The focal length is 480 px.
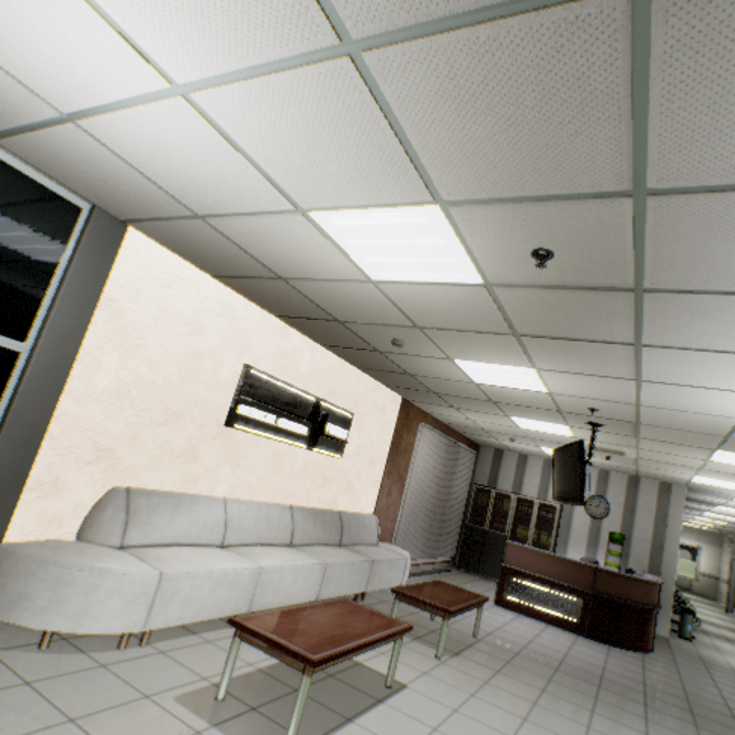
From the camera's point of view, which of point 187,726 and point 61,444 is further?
point 61,444

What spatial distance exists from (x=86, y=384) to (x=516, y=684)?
5.21 metres

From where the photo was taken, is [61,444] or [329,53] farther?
[61,444]

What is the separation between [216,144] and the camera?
2772mm

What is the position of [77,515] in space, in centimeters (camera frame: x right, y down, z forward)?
(-247, 128, 425)

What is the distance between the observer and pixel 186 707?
3.21 m

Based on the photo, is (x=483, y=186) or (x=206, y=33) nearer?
(x=206, y=33)

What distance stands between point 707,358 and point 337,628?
11.9 feet

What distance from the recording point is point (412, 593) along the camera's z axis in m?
5.65

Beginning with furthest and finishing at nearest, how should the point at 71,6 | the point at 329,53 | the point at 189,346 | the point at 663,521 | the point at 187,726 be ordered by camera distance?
the point at 663,521 → the point at 189,346 → the point at 187,726 → the point at 71,6 → the point at 329,53

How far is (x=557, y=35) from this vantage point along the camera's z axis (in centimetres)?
160

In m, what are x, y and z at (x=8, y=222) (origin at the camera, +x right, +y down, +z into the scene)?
(-2.61, -1.05, 3.70)

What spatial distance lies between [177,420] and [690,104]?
15.6 feet

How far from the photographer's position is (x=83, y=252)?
13.3 feet

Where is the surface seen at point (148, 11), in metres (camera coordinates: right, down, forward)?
(-0.87, -1.42, 2.01)

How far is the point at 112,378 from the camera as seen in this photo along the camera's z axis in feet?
14.4

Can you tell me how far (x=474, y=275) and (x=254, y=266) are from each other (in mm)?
2086

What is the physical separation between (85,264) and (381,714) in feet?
14.1

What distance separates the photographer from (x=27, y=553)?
362cm

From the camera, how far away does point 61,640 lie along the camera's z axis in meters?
3.72

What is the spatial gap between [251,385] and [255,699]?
317 centimetres

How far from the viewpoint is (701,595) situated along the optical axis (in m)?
23.5

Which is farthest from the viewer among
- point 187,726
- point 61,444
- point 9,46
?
point 61,444
